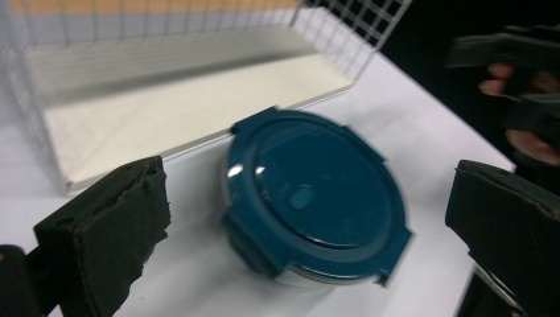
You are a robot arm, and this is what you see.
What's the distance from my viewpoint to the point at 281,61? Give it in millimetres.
403
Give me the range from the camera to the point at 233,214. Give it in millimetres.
167
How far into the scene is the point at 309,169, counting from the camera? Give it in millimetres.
210
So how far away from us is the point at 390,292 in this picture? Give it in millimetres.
250
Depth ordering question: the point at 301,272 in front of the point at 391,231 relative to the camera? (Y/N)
Y
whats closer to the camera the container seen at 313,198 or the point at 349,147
container seen at 313,198
